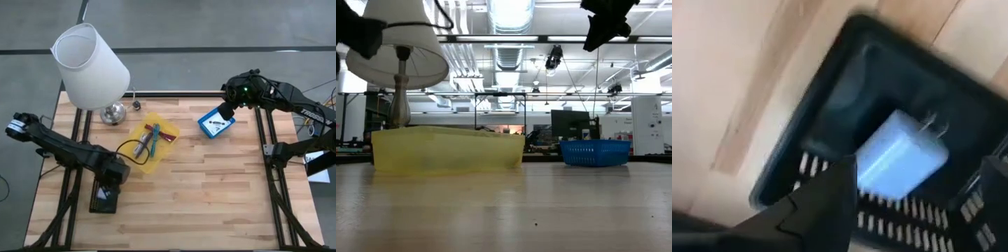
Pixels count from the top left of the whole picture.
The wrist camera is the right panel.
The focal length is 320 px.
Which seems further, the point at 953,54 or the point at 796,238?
the point at 953,54

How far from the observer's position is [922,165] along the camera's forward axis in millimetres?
183

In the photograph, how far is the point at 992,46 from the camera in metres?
0.178

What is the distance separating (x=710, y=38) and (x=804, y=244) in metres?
0.152

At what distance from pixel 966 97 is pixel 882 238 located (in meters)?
0.098

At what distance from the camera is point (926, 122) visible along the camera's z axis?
0.628 feet

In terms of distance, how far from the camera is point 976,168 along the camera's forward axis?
0.213 metres

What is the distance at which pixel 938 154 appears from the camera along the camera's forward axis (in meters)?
0.180

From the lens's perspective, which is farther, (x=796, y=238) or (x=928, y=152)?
(x=928, y=152)

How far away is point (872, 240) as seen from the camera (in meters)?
0.183

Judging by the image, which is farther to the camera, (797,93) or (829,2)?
(797,93)

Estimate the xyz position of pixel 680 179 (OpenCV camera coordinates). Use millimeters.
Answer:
(-104, 35, 230)

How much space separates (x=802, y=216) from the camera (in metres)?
0.067

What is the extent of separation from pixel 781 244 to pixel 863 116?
0.476 feet

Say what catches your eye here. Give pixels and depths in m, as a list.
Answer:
- black slotted bin (868, 33): 0.154 m
- white plug-in charger (894, 152): 0.179 m

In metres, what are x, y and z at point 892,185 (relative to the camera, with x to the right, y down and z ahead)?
(0.033, 0.036, 0.192)

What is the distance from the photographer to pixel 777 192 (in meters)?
0.171

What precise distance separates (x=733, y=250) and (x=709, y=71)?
0.169 m
